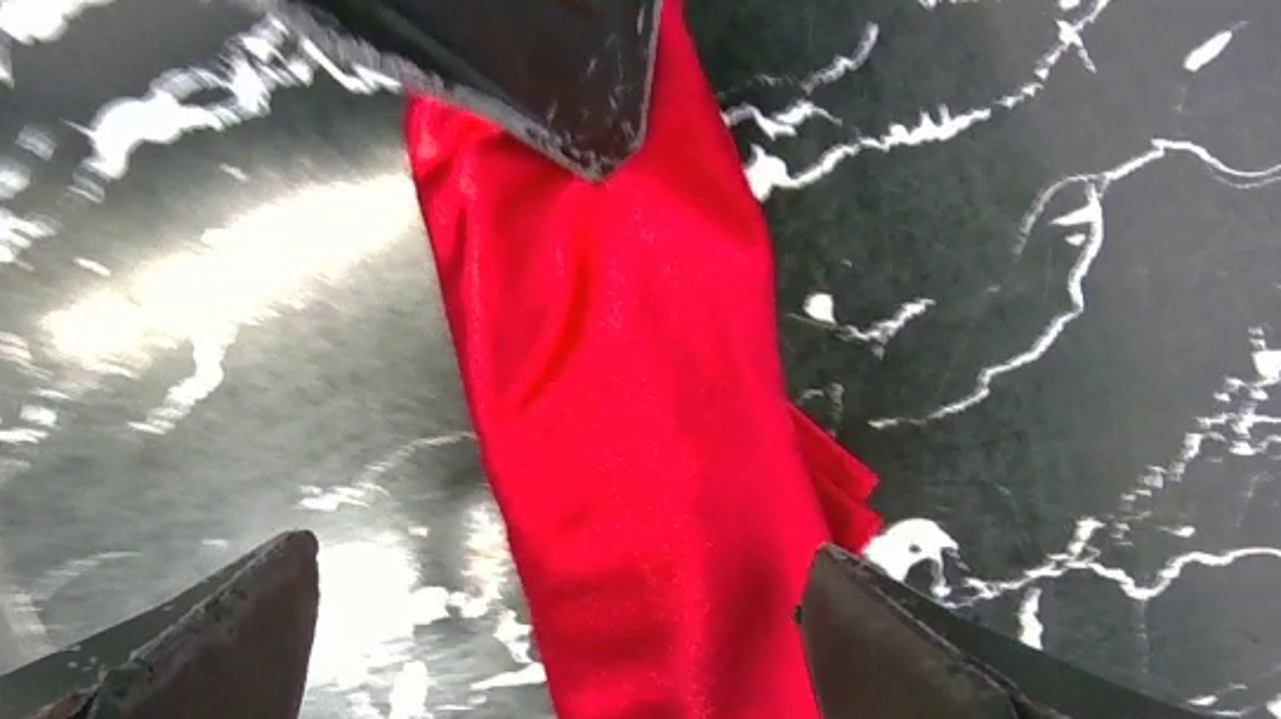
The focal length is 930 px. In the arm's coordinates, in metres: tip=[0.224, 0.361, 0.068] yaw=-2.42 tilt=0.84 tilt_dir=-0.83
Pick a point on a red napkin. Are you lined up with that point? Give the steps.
Red napkin: at (668, 493)
Going straight down, the gripper lands at: (553, 543)
Gap right in the image: about 0.021 m
Gap up in the image: about 0.009 m
Image right, in the arm's axes = (cos(yaw), sin(yaw)) = (cos(-2.42), sin(-2.42)) = (-0.751, -0.661)
Image up, in the arm's axes = (-sin(yaw), cos(yaw)) = (0.661, -0.751)
Move = gap right * image right + gap up * image up = 0.021 * (-0.751, -0.661) + 0.009 * (0.661, -0.751) = (-0.010, -0.021) m
Target = tip + move = (0.224, 0.361) + (-0.010, -0.021) = (0.214, 0.340) m
Distance to move = sqrt((-0.010)^2 + (-0.021)^2) = 0.023 m
Lined up (within 0.02 m)? 0.023 >= 0.02, so no
